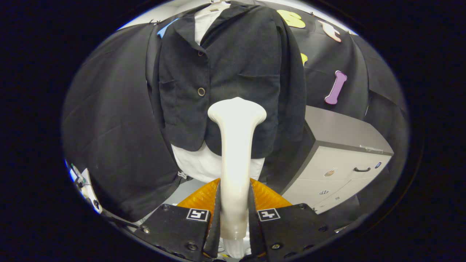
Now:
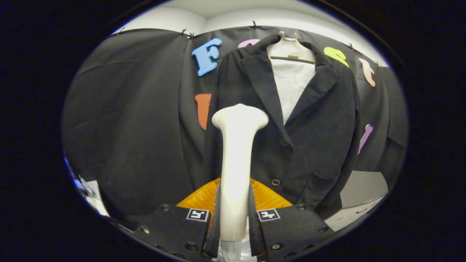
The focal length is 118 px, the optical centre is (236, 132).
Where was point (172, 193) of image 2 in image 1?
[153, 165]
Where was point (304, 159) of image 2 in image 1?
[218, 63]
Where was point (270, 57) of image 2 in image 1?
[195, 15]
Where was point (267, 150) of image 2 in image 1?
[186, 65]
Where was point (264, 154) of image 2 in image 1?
[184, 69]
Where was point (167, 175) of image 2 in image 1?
[143, 142]
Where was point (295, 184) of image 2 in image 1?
[217, 90]
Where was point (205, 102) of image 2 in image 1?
hidden
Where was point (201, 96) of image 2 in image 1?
hidden
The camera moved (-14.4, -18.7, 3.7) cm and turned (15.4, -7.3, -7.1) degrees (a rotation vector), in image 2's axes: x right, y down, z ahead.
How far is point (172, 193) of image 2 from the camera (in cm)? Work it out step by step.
In image 1: (153, 165)
Lens distortion: too large to triangulate
Estimated depth ≈ 85.0 cm
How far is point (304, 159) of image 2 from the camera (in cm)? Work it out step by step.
In image 1: (218, 63)
Lens distortion: too large to triangulate
Estimated depth ≈ 22.5 cm
